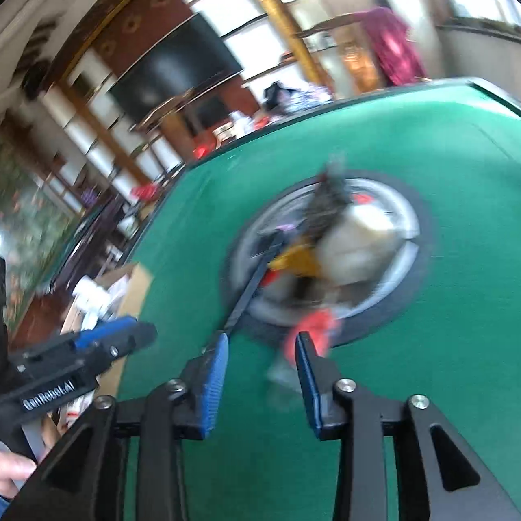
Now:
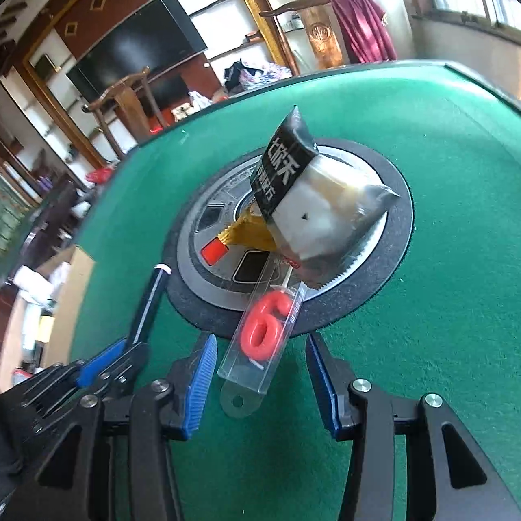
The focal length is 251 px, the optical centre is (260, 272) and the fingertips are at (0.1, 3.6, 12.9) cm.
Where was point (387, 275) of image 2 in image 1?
[409, 297]
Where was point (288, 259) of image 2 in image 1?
[332, 285]
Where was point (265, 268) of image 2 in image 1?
[310, 292]
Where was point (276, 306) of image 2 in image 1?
[317, 322]
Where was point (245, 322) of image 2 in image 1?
[290, 335]
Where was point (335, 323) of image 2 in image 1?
[365, 338]
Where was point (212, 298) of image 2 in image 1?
[263, 316]
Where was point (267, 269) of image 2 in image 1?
[312, 292]
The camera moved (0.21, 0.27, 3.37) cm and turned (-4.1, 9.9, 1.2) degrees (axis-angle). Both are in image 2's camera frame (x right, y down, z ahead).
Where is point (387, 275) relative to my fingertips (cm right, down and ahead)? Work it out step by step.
In image 1: (409, 297)
Lens distortion: too large to triangulate
Depth by eye ~ 14.2 cm
Right of the camera ~ 7.9 cm
Down from the camera ~ 0.2 cm
Offset = (right, down, depth) - fingertips = (7.9, 0.2, 14.2) - (0.1, 3.6, 12.9) = (7.8, -3.4, 1.3) cm
Between the fingers? no
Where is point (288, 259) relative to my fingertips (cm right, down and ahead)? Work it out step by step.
In image 1: (332, 285)
Lens distortion: small
Without the rotation = (332, 285) rotated by (4.1, -9.9, -1.2) degrees = (287, 266)
Disparity in y = 266 - 259 = 7 px, too small to triangulate
Depth by eye ~ 13.3 cm
Right of the camera = (x - centre x) * depth / focal length = (288 - 260) * 13.3 / 251 = 1.5 cm
Down from the camera = (y - centre y) * depth / focal length = (259 - 272) * 13.3 / 251 = -0.7 cm
Offset = (right, down, depth) - fingertips = (1.5, -0.7, 13.3) - (0.1, 3.6, 12.9) = (1.4, -4.3, 0.4) cm
Between the fingers? no
